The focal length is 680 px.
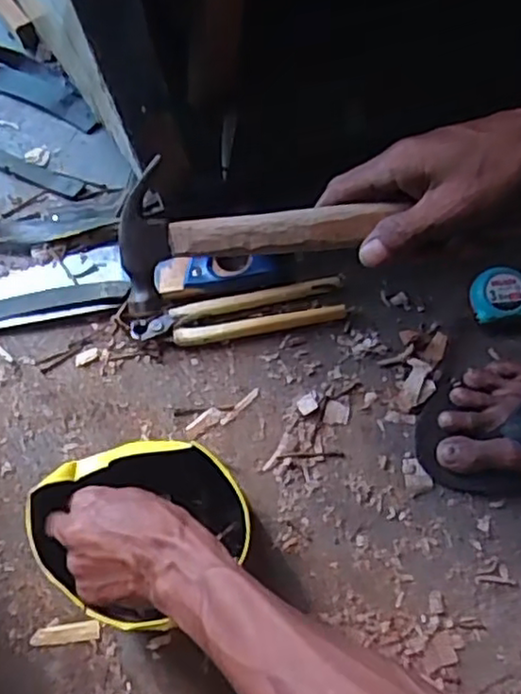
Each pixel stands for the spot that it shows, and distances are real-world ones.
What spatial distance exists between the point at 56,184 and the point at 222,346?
0.937 ft

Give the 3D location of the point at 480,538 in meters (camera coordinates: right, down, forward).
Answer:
(0.196, 0.170, 0.624)

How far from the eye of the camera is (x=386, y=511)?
2.087ft

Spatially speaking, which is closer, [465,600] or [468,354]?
[465,600]

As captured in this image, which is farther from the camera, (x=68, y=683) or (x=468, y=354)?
(x=468, y=354)

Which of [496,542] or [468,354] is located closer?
[496,542]

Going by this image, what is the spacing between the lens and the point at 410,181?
40.7 cm

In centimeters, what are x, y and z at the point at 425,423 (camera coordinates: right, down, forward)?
(15.4, 7.1, 65.0)

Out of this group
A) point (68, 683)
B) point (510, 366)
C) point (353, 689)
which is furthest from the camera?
point (510, 366)

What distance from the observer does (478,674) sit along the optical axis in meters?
0.587

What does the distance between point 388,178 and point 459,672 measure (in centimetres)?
42.0

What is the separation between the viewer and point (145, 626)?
1.555 ft

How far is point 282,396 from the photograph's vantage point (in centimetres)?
68.1

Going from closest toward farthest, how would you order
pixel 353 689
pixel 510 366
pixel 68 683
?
pixel 353 689
pixel 68 683
pixel 510 366

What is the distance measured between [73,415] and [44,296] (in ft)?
0.428

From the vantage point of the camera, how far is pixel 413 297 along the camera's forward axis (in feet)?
2.322

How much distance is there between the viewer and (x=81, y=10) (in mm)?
495

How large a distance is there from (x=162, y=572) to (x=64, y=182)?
1.639 ft

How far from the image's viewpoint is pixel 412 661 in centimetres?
58.9

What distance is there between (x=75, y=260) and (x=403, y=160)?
436 mm

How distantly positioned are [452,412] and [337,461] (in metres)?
0.117

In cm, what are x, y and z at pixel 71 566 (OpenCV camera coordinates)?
(-13.2, 15.0, 47.4)

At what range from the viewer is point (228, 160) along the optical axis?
775mm
